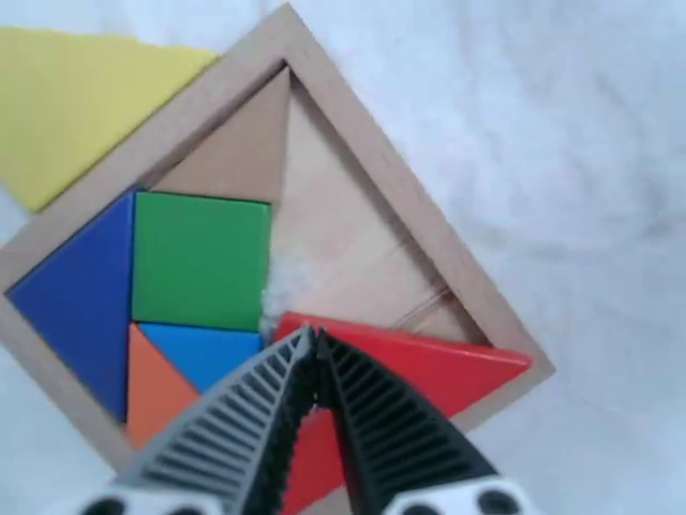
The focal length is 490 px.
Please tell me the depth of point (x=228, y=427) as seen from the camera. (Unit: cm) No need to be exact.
9 cm from the camera.
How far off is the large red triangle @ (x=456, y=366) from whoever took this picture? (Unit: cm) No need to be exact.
Depth: 13 cm.
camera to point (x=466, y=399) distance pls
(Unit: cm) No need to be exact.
About 14 cm from the camera.
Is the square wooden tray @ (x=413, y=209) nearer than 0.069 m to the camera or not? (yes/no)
No.
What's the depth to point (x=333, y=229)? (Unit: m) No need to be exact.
Depth: 0.13 m.
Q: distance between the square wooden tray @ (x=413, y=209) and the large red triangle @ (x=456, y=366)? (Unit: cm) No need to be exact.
About 4 cm, straight-line.
